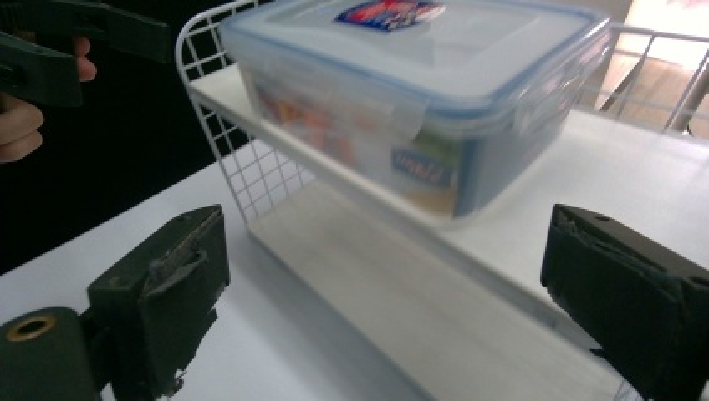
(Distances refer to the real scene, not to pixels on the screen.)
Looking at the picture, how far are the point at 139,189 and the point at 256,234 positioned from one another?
1.192 feet

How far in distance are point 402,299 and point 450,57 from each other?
25.6 centimetres

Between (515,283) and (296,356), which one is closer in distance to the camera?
(515,283)

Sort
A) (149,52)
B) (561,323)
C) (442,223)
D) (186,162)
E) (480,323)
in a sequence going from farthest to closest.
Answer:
(186,162), (480,323), (149,52), (442,223), (561,323)

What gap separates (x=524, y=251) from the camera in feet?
0.529

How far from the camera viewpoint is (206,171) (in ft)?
1.891

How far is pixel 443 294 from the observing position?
0.356 meters

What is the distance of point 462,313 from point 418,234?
7.65 inches

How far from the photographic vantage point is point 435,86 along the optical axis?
14.0 centimetres

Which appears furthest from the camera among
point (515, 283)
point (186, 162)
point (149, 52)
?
point (186, 162)

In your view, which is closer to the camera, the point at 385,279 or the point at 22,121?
the point at 22,121

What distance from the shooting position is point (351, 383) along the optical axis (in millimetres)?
320

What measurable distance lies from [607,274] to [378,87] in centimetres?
10.5

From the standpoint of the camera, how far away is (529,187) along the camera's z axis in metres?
0.194

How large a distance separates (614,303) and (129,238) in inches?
21.36

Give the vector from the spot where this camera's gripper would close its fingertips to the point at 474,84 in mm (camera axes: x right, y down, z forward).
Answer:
(37, -51, 27)

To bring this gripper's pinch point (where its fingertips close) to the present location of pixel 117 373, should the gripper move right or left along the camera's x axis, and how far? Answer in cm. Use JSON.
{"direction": "left", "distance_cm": 5.1}

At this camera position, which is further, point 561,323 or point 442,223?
point 442,223

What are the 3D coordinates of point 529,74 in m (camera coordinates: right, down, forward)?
(0.069, -0.050, 0.143)

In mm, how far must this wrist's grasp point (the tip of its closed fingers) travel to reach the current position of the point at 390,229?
315

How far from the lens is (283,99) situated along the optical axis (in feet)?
0.709

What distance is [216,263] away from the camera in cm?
8.7

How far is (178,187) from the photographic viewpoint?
1.818 ft

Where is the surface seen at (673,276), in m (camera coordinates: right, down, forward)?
(0.054, 0.013, 0.061)

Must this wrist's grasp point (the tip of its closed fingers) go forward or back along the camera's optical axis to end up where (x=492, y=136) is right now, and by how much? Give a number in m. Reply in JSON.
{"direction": "forward", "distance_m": 0.029}

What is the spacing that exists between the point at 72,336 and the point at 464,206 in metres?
0.144

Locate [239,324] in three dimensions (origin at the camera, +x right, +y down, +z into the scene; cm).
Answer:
(-11.7, 12.9, 37.3)
